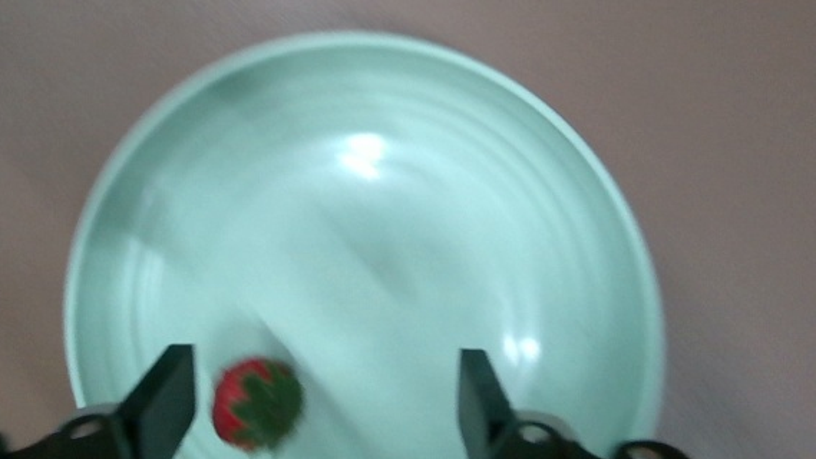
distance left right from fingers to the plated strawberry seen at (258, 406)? left by 25 mm
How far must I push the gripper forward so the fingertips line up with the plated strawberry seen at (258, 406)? 23 mm
